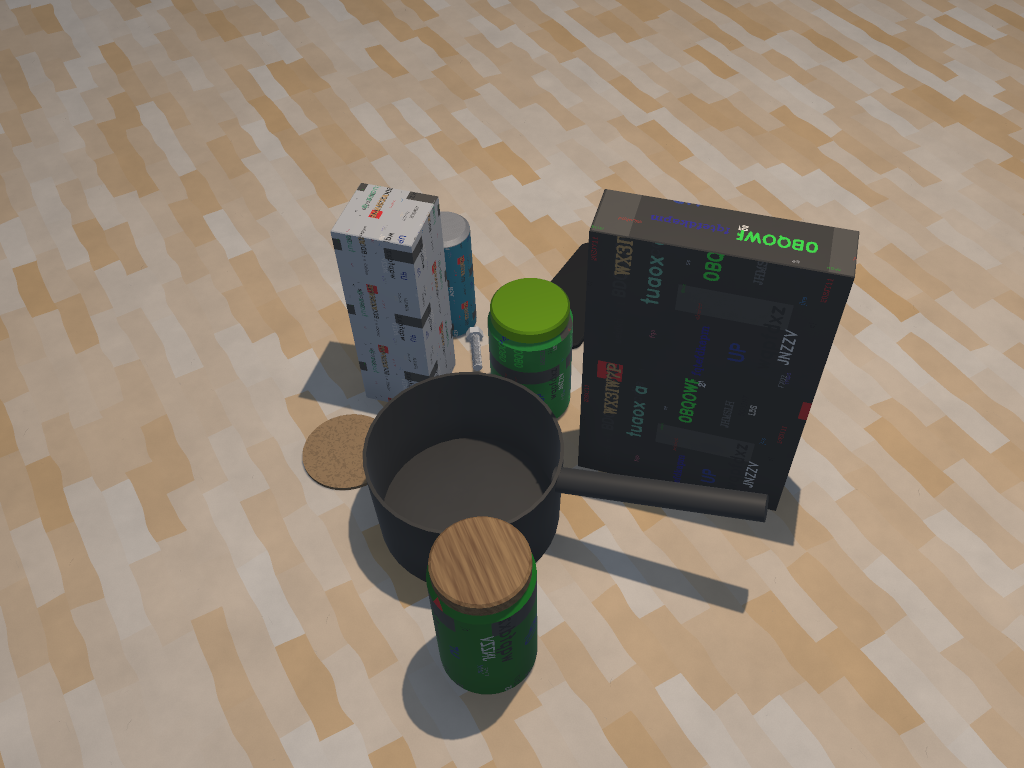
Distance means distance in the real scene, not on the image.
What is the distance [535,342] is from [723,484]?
213mm

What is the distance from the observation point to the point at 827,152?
3.998ft

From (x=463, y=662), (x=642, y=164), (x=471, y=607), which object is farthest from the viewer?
(x=642, y=164)

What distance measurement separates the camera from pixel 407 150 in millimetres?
1242

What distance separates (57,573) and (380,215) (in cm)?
42.7

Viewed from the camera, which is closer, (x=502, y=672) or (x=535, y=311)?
(x=502, y=672)

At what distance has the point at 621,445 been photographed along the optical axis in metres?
0.873

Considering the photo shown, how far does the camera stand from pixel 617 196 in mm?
717

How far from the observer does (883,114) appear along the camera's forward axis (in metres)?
1.268

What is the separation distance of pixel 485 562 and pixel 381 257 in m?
0.282

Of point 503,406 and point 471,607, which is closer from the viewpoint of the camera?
point 471,607

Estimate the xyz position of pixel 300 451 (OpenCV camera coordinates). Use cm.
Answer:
(-20.5, 6.5, 93.6)

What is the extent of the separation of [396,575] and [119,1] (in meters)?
1.129

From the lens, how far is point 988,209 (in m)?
1.141

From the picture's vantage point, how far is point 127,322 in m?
1.055

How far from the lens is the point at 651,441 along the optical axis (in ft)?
2.808

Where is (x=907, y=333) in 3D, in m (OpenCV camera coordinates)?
(0.415, -0.053, 1.017)
